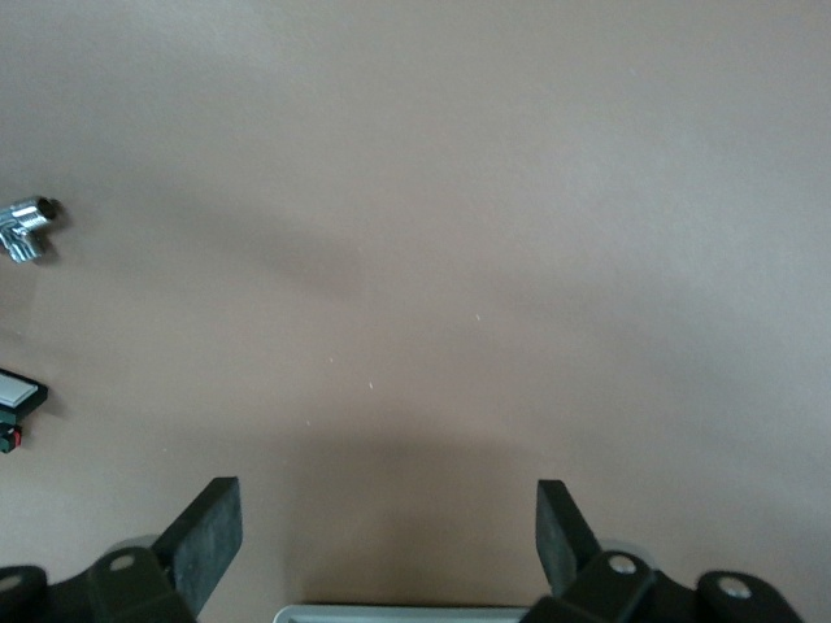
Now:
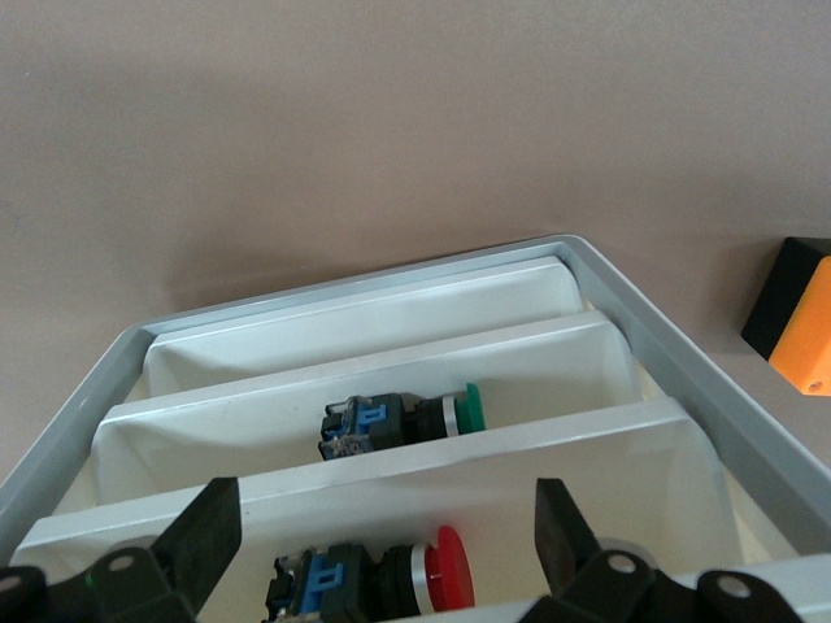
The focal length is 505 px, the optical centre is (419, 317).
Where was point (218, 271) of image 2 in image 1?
[350, 583]
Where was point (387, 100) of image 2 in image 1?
[499, 519]
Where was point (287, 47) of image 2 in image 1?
[449, 483]
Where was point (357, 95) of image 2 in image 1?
[482, 513]
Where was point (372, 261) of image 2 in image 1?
[456, 599]
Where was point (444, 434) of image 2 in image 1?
out of view
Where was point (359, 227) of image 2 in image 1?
[455, 579]
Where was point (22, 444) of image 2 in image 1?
out of view
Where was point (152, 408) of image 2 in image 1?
out of view
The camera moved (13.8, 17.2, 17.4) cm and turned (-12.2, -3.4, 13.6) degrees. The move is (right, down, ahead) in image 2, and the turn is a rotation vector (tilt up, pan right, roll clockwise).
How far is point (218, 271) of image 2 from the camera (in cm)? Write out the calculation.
Same point in image 1: (350, 583)
Lens distortion: small
With the camera's turn undone = (350, 583) rotated by (12.2, 3.4, -13.6) degrees = (431, 462)
Parallax in x = 431 - 218 = 213 px
Pixels from centre = 431 - 419 = 12 px
Depth = (focal length * move right - pixels from centre * move ahead) / parallax = (505 * 13.8 - 12 * 17.4) / 213 = (6969 - 208.8) / 213 = 6760.2 / 213 = 31.7 cm
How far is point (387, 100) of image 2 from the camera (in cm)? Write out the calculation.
Same point in image 1: (499, 519)
Lens distortion: small
With the camera's turn undone = (499, 519) rotated by (12.2, 3.4, -13.6) degrees = (556, 379)
Parallax in y = 379 - 100 = 279 px
Pixels from centre = 379 - 317 = 62 px
Depth = (focal length * move down - pixels from centre * move ahead) / parallax = (505 * 17.2 - 62 * 17.4) / 279 = (8686 - 1078.8) / 279 = 7607.2 / 279 = 27.3 cm
